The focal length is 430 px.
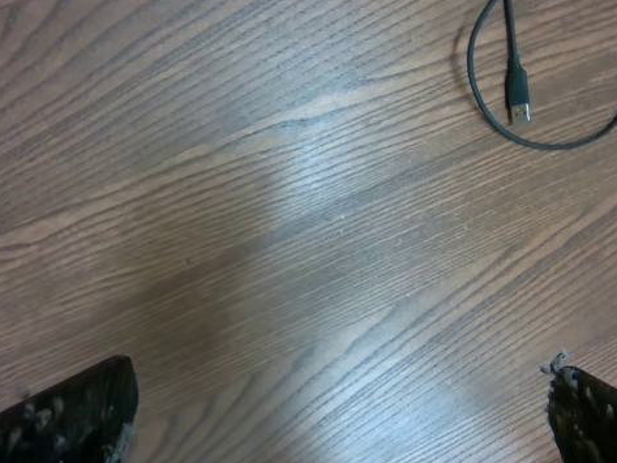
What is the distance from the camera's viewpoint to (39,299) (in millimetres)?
299

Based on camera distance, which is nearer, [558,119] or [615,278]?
[558,119]

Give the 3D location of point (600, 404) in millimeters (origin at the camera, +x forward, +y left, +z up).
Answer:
(73, -54, -32)

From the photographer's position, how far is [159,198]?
0.977 feet

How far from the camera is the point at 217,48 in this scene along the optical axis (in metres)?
0.290

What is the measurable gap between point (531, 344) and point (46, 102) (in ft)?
1.310

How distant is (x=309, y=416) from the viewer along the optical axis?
327mm

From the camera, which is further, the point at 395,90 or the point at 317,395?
the point at 317,395

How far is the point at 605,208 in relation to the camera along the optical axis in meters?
0.331

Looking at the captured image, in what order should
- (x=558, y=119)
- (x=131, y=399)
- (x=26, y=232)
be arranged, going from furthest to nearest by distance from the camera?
(x=558, y=119) > (x=26, y=232) > (x=131, y=399)

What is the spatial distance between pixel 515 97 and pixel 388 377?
238 millimetres

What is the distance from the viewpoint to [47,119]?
286mm

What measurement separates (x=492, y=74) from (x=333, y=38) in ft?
0.404

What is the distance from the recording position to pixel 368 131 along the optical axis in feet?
1.001

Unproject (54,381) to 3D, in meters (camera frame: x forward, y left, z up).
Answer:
(0.306, 0.173, -0.103)

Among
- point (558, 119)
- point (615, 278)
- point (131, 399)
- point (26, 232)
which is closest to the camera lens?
point (131, 399)

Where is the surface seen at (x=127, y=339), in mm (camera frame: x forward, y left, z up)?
(307, 125, -75)

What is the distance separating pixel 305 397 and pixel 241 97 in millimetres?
224

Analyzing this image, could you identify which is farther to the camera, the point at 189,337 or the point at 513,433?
the point at 513,433

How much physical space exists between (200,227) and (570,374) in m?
0.256

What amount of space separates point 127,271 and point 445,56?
0.896 feet

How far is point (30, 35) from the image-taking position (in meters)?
0.280

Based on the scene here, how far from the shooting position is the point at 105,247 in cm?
29.8
